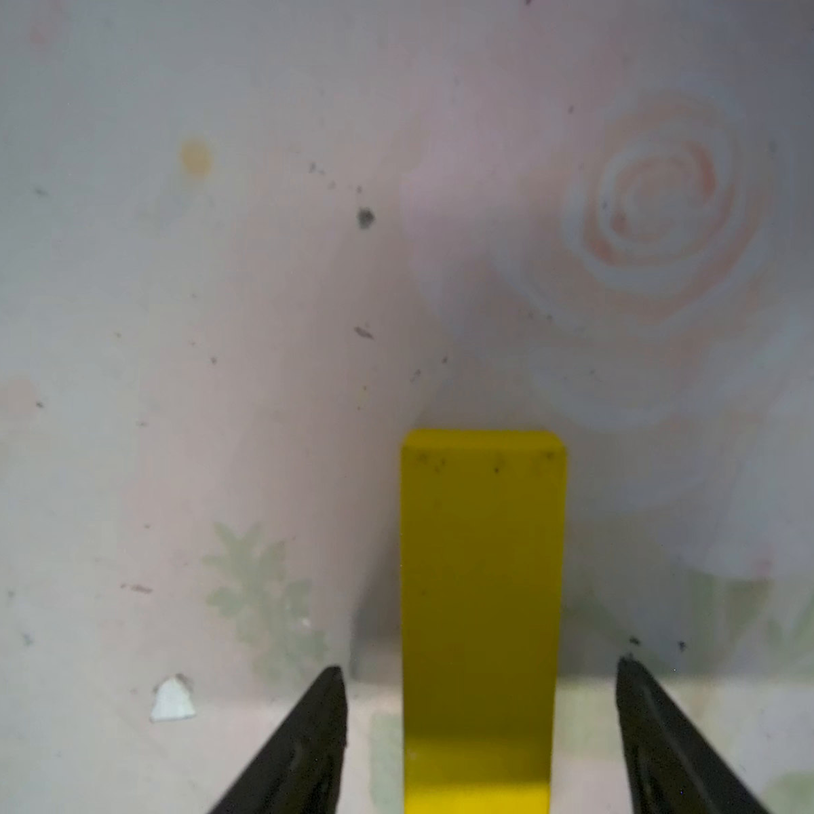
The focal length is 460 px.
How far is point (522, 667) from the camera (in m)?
0.087
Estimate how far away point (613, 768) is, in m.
0.107
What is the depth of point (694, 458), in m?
0.096
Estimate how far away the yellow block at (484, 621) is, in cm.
8.4
